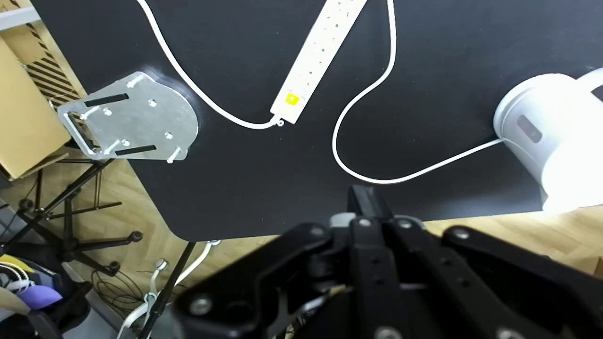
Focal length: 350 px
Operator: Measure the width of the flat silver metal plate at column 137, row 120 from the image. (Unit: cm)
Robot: 16.7
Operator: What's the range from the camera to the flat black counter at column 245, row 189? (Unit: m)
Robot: 0.775
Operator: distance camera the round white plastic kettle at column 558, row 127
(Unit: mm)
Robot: 458
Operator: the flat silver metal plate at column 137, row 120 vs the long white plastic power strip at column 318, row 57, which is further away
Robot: flat silver metal plate
